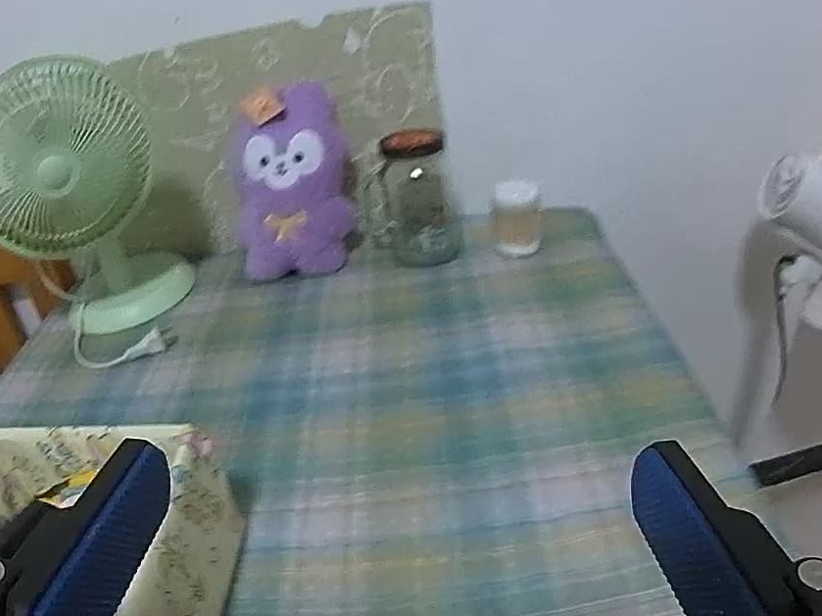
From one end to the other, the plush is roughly 22 cm.
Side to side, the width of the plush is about 12 cm.
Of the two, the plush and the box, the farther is the plush.
